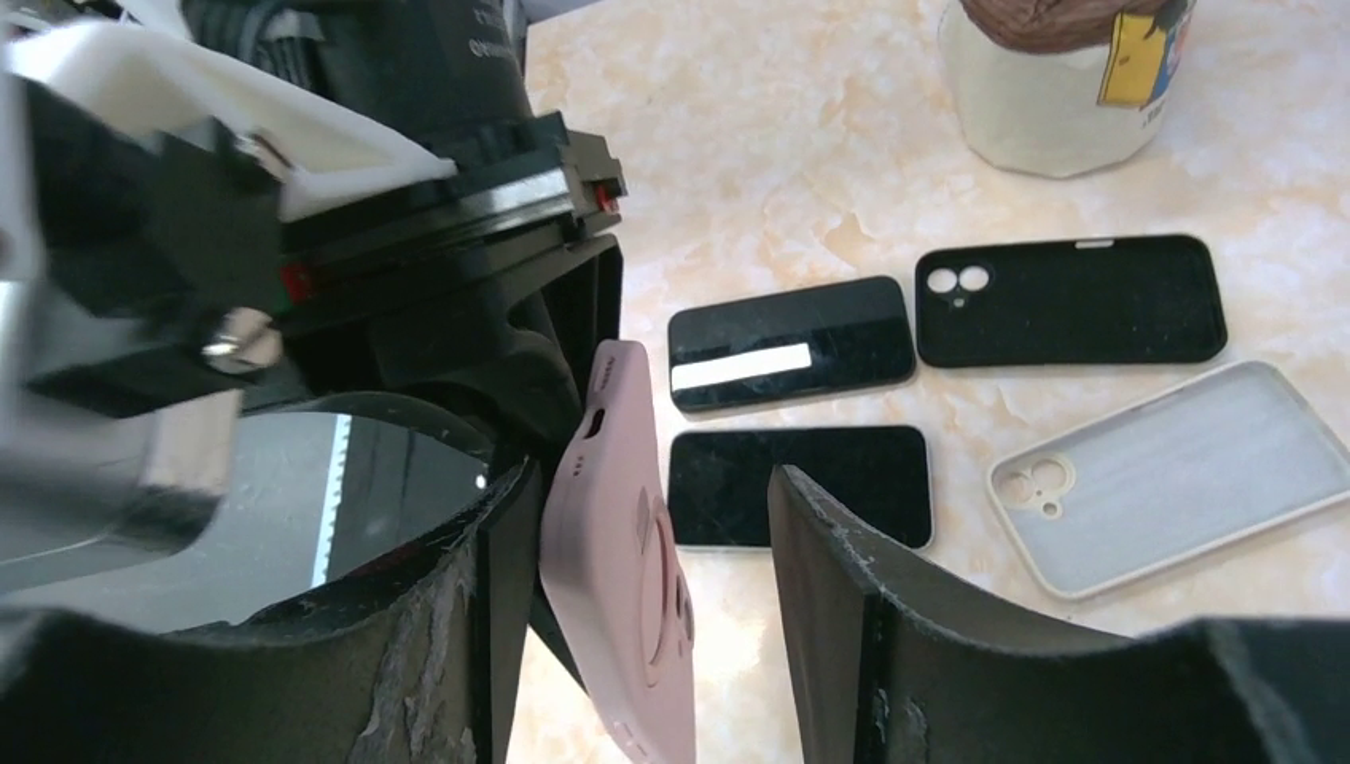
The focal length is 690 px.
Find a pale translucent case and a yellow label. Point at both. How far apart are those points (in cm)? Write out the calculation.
Pale translucent case: pixel (1217, 460), depth ≈ 33.5 cm
Yellow label: pixel (1137, 59), depth ≈ 34.3 cm
Offset in the image plane ≈ 20.4 cm
Depth offset = 34.3 − 33.5 = 0.8 cm
Straight-line distance = √(offset in the image plane² + depth offset²) = √(20.4² + 0.8²) = 20.4 cm
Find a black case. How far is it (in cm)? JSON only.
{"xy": [1099, 301], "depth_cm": 38.0}
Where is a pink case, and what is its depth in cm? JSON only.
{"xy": [612, 573], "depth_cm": 15.4}
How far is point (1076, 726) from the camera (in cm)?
4.4
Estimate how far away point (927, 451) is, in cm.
38.0
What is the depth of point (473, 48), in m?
0.128
